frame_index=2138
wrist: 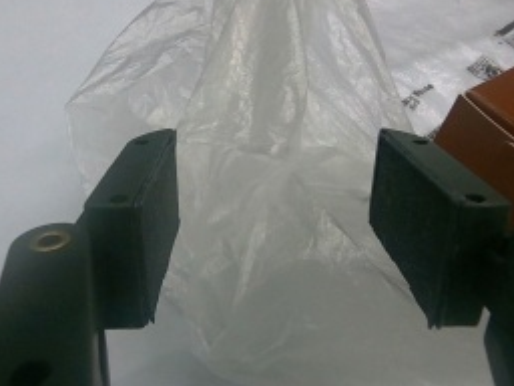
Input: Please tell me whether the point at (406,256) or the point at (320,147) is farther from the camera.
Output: point at (320,147)
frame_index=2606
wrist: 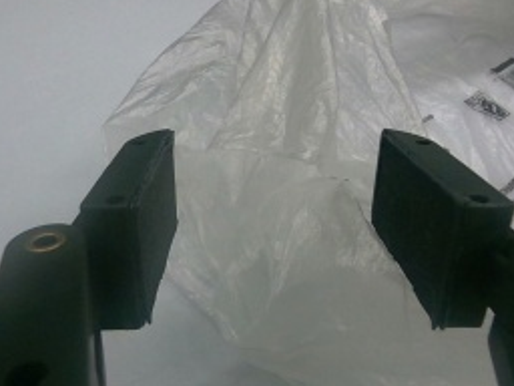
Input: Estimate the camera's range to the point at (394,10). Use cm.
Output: 30.4
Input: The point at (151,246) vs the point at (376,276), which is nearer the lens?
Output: point at (151,246)
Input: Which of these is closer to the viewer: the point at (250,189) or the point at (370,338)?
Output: point at (370,338)
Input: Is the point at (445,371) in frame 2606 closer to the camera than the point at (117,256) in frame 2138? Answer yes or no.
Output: No
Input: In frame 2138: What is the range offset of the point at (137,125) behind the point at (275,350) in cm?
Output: 2.2
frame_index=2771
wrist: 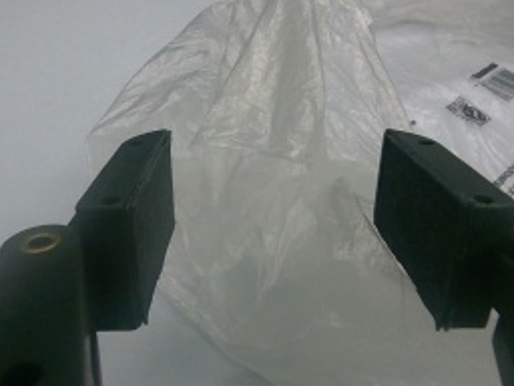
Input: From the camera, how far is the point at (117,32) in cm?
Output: 27.2
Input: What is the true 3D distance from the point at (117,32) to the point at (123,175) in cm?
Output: 22.0
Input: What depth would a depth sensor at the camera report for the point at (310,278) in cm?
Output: 15.3
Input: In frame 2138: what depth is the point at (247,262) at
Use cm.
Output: 14.3
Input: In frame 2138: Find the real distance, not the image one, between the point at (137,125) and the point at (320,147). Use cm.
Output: 7.1
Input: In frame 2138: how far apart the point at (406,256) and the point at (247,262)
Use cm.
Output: 6.1
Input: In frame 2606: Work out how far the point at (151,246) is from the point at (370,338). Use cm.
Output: 8.9
